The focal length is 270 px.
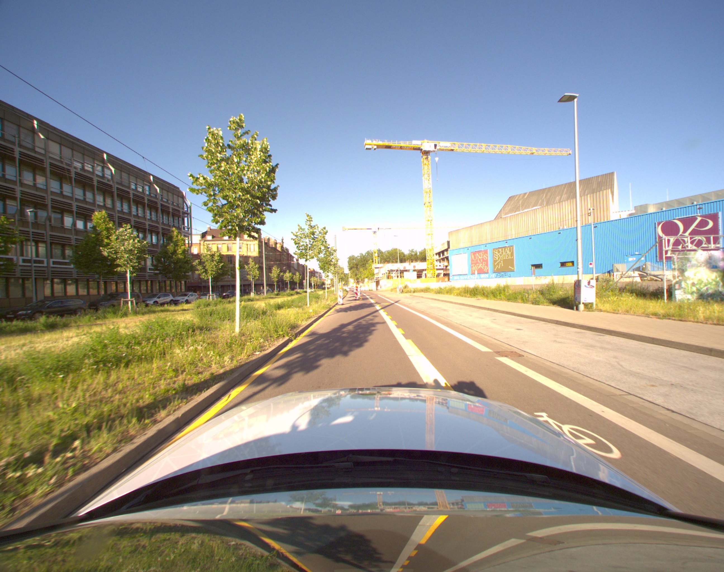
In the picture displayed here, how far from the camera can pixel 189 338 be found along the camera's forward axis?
23.3 feet

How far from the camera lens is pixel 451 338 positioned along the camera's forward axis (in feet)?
25.0

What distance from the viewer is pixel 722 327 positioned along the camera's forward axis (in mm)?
6577

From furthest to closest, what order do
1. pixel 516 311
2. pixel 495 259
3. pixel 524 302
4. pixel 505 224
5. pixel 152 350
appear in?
pixel 505 224 → pixel 495 259 → pixel 524 302 → pixel 516 311 → pixel 152 350

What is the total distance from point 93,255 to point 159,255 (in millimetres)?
10207

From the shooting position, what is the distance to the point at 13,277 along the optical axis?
2803cm

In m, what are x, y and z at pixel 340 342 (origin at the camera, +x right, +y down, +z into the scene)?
(-0.73, 1.54, 7.30)

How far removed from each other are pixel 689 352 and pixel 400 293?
117ft

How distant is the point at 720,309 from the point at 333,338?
1163 cm

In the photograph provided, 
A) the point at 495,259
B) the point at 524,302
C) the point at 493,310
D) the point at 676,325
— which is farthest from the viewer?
the point at 495,259

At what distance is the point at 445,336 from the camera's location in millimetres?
7985

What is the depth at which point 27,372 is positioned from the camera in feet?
13.3

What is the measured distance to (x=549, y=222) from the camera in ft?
196

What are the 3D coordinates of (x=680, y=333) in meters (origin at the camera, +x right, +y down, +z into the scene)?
(7.19, 1.11, 6.21)

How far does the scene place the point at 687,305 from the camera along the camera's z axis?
9.09 m

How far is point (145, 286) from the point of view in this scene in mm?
43798

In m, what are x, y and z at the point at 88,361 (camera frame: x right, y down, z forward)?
(-4.82, 1.31, 4.69)

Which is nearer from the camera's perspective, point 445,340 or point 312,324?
point 445,340

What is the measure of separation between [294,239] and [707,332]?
17.7 metres

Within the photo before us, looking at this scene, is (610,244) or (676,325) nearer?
(676,325)

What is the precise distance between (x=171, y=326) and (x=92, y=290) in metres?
48.2

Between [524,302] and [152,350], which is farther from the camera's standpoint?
[524,302]

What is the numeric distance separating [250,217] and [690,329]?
1187cm
